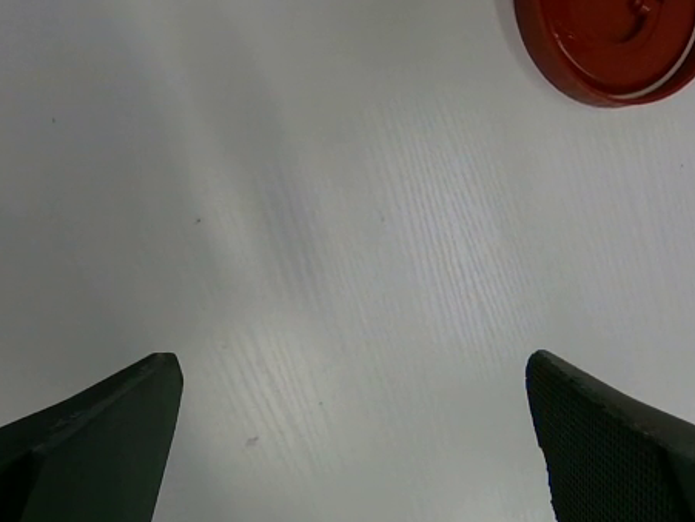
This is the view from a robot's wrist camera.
### Which is at a greater distance from the camera, the spot at column 176, row 374 or the spot at column 427, row 0?
Probably the spot at column 427, row 0.

### 20 cm — is the spot at column 0, row 273 closer than that to the camera? Answer yes or no.
no

### What's the range from the camera to the spot at column 601, row 48, in cm?
The camera is 31 cm from the spot at column 601, row 48.

